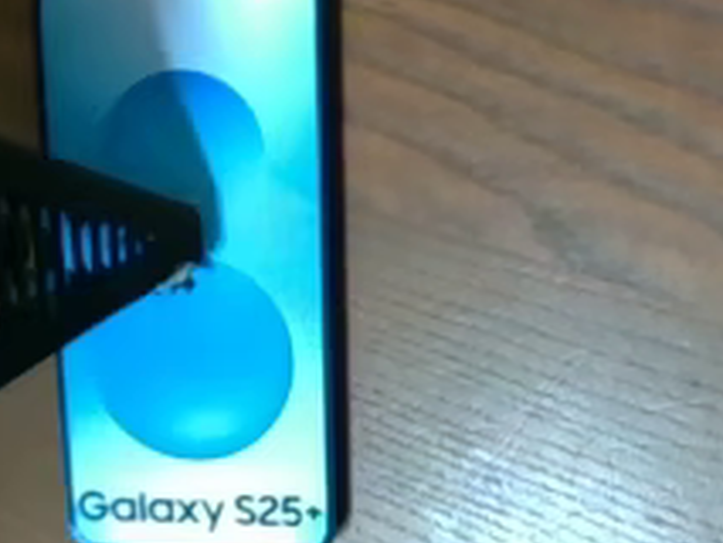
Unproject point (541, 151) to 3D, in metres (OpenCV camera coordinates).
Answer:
(0.042, -0.028, 0.261)

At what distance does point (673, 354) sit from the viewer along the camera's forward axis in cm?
25.3

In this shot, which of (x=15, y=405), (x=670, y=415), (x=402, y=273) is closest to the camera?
(x=670, y=415)

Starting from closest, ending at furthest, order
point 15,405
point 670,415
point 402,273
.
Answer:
1. point 670,415
2. point 402,273
3. point 15,405

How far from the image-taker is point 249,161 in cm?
27.9

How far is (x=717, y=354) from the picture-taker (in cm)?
24.9

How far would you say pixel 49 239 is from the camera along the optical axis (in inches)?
9.86

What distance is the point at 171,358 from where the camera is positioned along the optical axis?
0.961ft

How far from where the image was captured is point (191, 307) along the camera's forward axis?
289 millimetres

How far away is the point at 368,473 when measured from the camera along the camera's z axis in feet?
0.960

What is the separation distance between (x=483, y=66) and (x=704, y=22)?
5.1cm

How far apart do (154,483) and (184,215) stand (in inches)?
3.09

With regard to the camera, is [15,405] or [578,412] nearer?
[578,412]

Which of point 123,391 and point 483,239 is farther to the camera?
point 123,391

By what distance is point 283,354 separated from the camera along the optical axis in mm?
285

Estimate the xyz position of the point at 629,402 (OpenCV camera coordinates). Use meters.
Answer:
(0.063, 0.031, 0.259)

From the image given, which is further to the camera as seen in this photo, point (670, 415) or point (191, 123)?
point (191, 123)

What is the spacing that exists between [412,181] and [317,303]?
3.9 cm

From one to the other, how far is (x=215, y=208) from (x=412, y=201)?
0.165 ft

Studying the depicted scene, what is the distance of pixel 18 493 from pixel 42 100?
13.3 cm

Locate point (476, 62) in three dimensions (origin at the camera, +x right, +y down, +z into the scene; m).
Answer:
(0.027, -0.049, 0.265)

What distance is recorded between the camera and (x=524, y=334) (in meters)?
0.268
